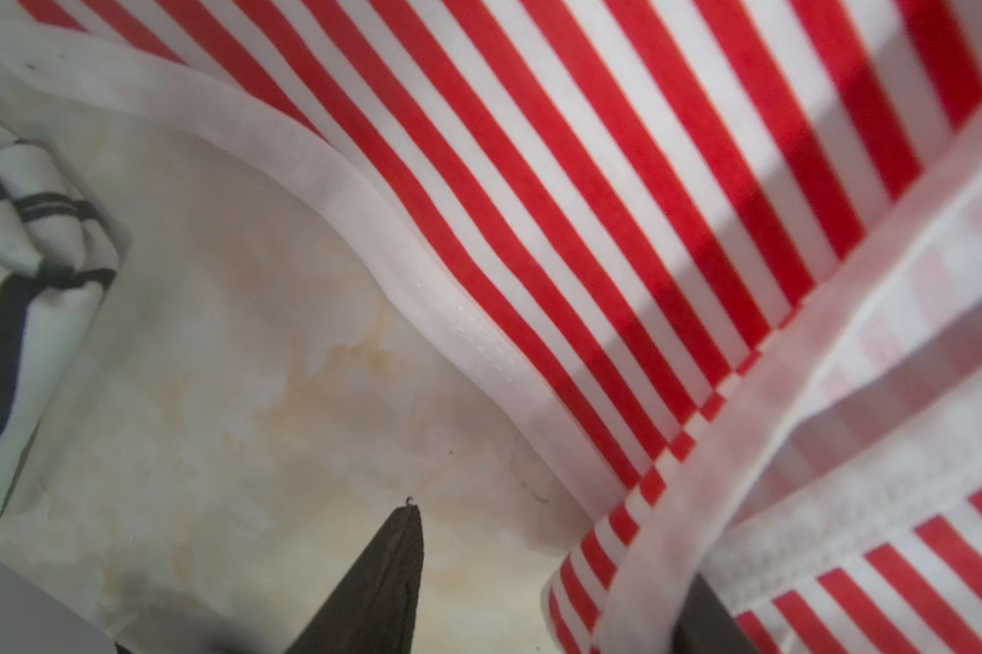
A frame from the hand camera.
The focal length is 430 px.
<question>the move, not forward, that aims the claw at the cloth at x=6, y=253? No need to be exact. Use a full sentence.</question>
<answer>The horizontal and vertical correction to target the cloth at x=6, y=253 is 101 mm to the left and 56 mm up.</answer>
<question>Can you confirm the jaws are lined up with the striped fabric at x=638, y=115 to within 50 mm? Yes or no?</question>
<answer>No</answer>
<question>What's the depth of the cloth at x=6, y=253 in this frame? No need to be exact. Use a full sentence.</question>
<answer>In this image, the depth of the cloth at x=6, y=253 is roughly 86 mm.</answer>
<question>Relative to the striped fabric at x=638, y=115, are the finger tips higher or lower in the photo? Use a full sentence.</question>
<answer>In the photo, the finger tips appear lower than the striped fabric at x=638, y=115.</answer>
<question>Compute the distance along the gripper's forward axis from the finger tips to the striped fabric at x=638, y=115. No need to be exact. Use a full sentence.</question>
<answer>The along-axis distance from the fingertips to the striped fabric at x=638, y=115 works out to 12 mm.</answer>
